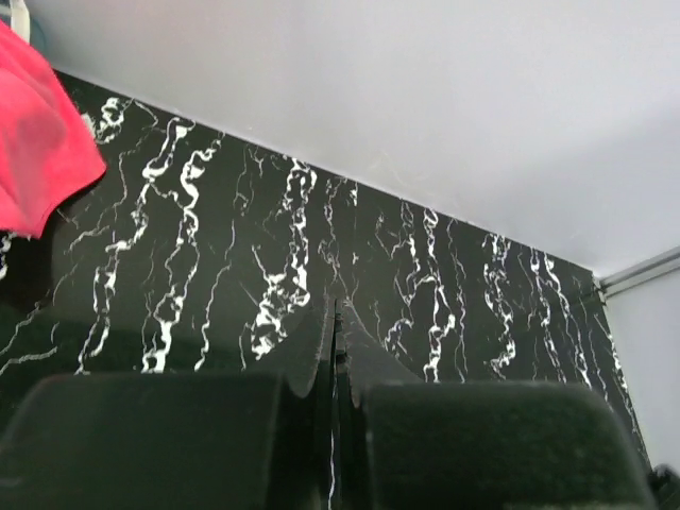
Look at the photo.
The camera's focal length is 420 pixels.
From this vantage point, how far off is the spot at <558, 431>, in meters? ~0.032 m
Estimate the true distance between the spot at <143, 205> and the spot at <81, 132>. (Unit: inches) ~3.6 in
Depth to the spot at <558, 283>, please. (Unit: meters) ~0.717 m
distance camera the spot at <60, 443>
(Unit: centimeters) ~3.1 cm
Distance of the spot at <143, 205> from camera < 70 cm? Yep
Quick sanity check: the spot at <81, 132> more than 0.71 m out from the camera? Nope
